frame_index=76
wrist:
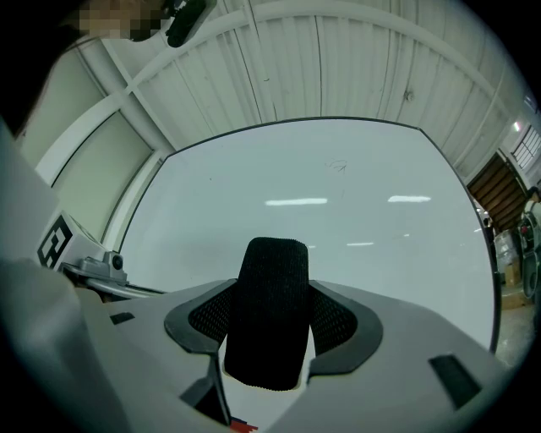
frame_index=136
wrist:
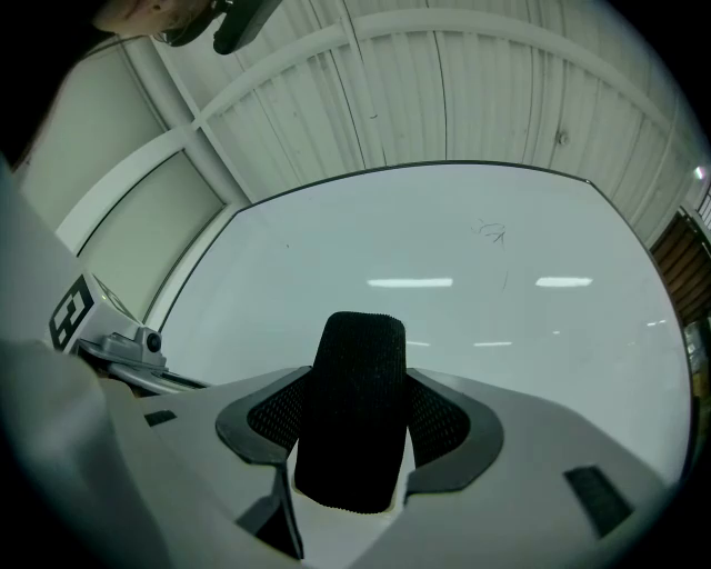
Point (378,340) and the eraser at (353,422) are 2.0 inches apart.
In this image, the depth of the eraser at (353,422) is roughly 3.1 inches.
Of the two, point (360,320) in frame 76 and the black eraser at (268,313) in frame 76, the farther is the black eraser at (268,313) in frame 76.
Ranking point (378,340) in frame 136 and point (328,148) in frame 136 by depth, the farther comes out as point (328,148) in frame 136.
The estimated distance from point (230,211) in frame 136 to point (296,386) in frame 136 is 89.4 inches.
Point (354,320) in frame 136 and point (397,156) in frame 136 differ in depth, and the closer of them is point (354,320) in frame 136.
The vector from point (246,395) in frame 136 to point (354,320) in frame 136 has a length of 2.8 inches.
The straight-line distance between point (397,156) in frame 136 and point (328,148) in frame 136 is 23.8 inches.
